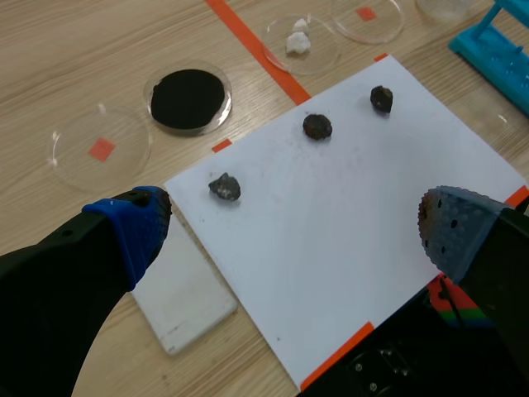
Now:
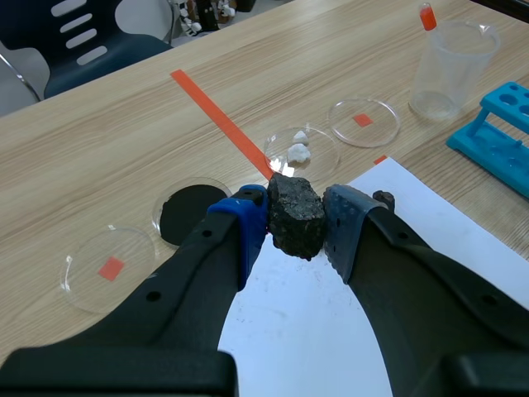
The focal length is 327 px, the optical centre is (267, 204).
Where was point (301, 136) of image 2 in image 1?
[302, 24]
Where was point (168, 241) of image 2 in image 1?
[163, 124]
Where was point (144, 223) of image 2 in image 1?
[134, 105]
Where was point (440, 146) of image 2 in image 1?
[442, 48]
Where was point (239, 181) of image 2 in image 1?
[236, 68]
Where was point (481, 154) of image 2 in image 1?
[481, 58]
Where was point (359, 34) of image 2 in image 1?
out of view
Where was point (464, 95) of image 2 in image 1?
out of view
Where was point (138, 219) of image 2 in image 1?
[127, 101]
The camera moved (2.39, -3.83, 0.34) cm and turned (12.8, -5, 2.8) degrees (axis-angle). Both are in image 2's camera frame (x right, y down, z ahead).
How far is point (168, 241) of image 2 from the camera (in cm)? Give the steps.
In image 1: (163, 124)
Lens distortion: small
With the camera's turn undone = (163, 124) rotated by (-12.8, 5, -2.8) degrees = (194, 204)
Parallax in y = 204 - 241 = -37 px
Pixels from centre = 204 - 204 = 0 px
Depth = (focal length * move down - pixels from centre * move ahead) / parallax = (327 * (-3.83) - 0 * 0.34) / (-37) = (-1252.41 - 0) / (-37) = -1252.41 / (-37) = 33.8 cm
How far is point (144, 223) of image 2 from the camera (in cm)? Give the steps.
In image 1: (134, 105)
Lens distortion: small
With the camera's turn undone = (134, 105) rotated by (-12.8, 5, -2.8) degrees = (168, 188)
Parallax in y = 188 - 223 = -35 px
Pixels from centre = 188 - 204 = -16 px
Depth = (focal length * move down - pixels from centre * move ahead) / parallax = (327 * (-3.83) - (-16) * 0.34) / (-35) = (-1252.41 - (-5.44)) / (-35) = -1246.97 / (-35) = 35.6 cm
